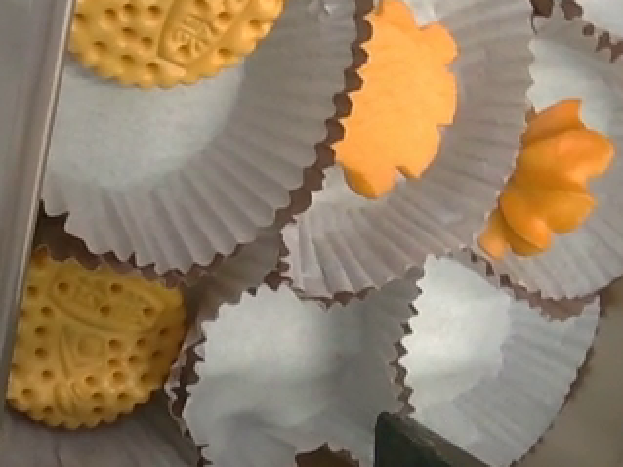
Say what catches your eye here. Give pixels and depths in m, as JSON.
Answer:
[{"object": "brown tin", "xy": [4, 176], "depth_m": 0.106}]

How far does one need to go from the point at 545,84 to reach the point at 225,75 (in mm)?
87

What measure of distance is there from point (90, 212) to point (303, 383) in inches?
2.67

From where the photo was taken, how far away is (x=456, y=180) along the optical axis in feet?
0.618

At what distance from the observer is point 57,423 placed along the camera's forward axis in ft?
0.516

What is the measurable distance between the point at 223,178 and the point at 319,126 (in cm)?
2.3

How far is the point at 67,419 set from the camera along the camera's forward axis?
0.158m

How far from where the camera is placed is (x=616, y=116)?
218 millimetres

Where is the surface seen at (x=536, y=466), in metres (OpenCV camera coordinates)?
(0.064, 0.067, 0.224)

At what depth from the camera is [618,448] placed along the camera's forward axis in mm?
222

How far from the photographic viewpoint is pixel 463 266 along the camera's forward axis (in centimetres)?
20.7

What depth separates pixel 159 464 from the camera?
162mm

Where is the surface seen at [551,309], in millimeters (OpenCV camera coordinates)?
(67, 22, 225)

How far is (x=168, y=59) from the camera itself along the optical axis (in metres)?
0.146

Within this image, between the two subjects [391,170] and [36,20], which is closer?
[36,20]

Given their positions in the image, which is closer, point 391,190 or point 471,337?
point 391,190
